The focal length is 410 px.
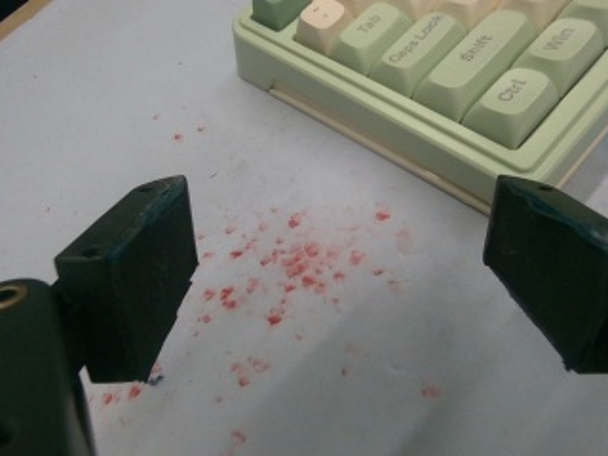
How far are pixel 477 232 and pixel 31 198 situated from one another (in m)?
0.208

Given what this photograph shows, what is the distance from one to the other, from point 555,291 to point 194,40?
0.225 metres

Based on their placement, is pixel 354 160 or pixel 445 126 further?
pixel 354 160

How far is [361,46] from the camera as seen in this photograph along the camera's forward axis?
0.139 m

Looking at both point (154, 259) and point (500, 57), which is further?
point (500, 57)

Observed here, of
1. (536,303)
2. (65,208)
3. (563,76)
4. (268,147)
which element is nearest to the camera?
(536,303)

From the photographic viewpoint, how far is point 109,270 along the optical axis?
7.0 centimetres

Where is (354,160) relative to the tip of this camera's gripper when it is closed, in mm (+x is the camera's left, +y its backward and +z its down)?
(-11, -50, -21)

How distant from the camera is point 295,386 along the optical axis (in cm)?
12.3

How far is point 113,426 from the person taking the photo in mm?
135

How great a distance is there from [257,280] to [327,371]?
0.041m

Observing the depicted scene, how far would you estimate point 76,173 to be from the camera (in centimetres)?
20.8

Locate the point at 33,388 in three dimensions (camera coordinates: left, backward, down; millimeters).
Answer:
(35, -54, 21)

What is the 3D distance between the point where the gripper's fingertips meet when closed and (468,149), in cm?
4.5

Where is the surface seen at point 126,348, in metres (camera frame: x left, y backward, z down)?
(0.032, -0.075, 0.022)

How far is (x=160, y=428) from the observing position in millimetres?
130

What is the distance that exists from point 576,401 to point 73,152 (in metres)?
0.236

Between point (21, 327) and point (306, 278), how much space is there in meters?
0.087

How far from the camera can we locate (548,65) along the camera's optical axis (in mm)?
115

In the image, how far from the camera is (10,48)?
1.006 feet

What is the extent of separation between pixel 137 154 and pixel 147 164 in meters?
0.011

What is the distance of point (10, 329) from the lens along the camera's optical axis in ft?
0.208

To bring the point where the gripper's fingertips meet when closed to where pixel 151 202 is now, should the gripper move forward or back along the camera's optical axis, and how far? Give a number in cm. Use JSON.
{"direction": "back", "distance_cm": 1.8}

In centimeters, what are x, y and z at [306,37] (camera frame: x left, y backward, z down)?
(-0.1, -15.3, -7.1)

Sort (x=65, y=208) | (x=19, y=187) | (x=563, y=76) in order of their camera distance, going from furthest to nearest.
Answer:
(x=19, y=187) > (x=65, y=208) > (x=563, y=76)

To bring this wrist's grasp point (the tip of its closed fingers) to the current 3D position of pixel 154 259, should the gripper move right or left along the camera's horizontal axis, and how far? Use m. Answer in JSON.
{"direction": "left", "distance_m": 0.039}
